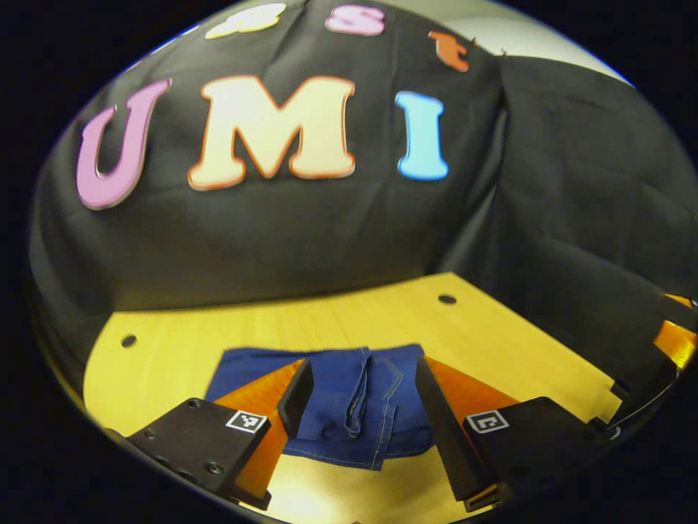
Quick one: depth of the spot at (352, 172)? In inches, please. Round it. approx. 18 in
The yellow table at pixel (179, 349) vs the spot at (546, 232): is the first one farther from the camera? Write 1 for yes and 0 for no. 0
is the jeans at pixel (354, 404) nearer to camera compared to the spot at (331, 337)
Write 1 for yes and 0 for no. 1
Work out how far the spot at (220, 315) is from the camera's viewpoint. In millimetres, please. approx. 474 mm
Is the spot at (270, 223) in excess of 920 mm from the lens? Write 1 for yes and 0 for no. 0
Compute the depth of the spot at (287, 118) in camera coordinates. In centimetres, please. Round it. approx. 36 cm
